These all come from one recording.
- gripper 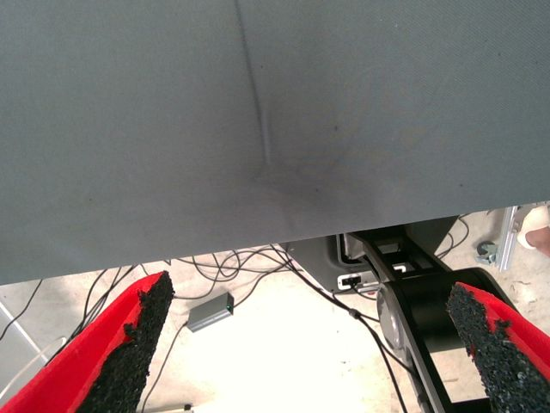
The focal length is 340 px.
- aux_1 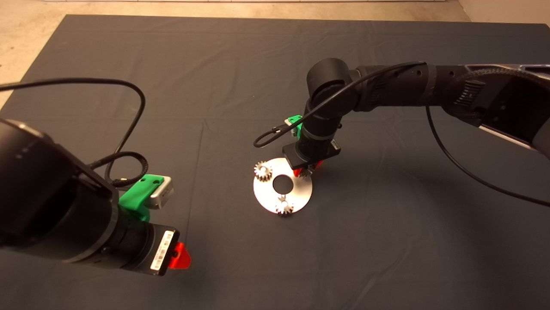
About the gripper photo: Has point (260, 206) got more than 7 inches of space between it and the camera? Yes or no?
Yes.
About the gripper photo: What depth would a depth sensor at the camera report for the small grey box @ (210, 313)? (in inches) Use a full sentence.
The range from the camera to the small grey box @ (210, 313) is 55.7 inches.
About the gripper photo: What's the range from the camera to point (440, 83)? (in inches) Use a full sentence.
From where the picture was taken, point (440, 83) is about 8.1 inches away.
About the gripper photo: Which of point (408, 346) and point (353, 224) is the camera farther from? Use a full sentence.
Between point (408, 346) and point (353, 224), the more distant from the lens is point (408, 346).
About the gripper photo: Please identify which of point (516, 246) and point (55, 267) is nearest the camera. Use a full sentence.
In the comparison between point (516, 246) and point (55, 267), the closer to the camera is point (55, 267).
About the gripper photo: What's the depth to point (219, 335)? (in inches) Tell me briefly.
The scene depth at point (219, 335) is 63.1 inches.
